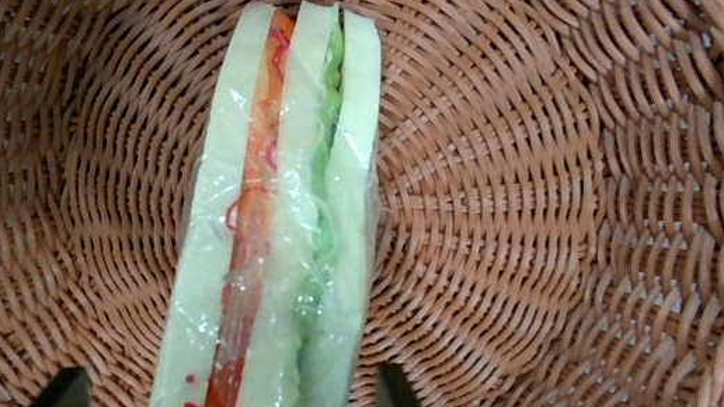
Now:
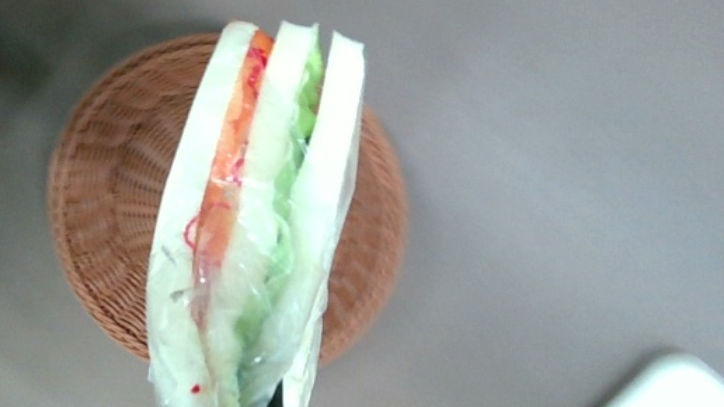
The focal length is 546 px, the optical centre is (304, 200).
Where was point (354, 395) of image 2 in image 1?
out of view
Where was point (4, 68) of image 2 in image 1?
out of view
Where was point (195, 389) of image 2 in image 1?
moved
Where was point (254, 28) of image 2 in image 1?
moved
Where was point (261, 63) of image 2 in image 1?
moved
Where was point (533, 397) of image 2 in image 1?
out of view
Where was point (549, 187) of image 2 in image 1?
out of view
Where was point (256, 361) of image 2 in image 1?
moved
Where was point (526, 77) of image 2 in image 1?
out of view
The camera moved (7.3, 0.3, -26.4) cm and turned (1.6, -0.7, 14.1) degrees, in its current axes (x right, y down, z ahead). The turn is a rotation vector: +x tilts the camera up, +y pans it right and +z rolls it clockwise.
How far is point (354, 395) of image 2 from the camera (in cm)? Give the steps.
Same point in image 1: out of view, so can't triangulate
Depth ≈ 52.9 cm
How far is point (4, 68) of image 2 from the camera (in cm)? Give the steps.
Same point in image 1: out of view, so can't triangulate
Depth ≈ 48.7 cm
